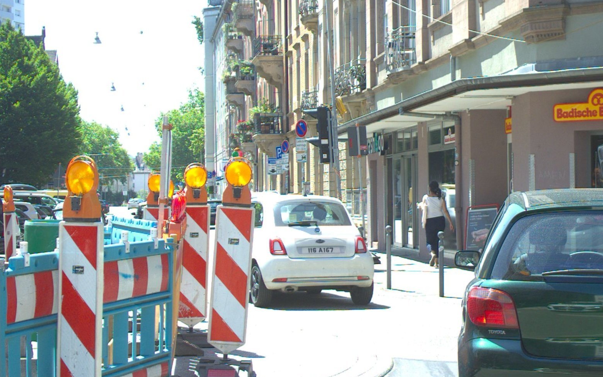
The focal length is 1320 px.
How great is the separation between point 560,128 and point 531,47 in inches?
105

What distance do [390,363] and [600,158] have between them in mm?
10105

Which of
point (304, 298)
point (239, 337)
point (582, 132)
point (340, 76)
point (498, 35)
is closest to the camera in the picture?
point (239, 337)

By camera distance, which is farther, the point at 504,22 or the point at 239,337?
the point at 504,22

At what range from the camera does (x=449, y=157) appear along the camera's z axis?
29376 mm

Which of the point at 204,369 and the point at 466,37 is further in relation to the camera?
the point at 466,37

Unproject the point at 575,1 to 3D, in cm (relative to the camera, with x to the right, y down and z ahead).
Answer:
(428, -291, 2062)

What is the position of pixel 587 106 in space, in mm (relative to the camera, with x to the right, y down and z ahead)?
(4423, -1267, 20373)

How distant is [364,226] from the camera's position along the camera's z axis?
17184 millimetres

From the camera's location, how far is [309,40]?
6035 cm

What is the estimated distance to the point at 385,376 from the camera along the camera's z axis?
10314 mm

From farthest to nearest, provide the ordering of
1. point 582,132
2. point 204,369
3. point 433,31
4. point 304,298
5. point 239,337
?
1. point 433,31
2. point 582,132
3. point 304,298
4. point 239,337
5. point 204,369

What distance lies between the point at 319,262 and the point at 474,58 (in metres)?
11.4

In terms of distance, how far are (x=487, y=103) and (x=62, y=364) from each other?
52.5 feet

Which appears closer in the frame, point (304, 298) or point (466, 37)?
point (304, 298)

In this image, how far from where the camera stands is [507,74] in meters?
24.6

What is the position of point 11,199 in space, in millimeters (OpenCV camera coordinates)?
(-3548, 135, 16197)

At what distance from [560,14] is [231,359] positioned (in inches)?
452

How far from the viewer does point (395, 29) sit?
38.5 metres

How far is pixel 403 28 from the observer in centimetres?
3586

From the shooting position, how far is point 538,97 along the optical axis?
2141 cm

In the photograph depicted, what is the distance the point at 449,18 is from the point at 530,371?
23292 millimetres

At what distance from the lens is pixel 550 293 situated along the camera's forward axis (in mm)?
6667
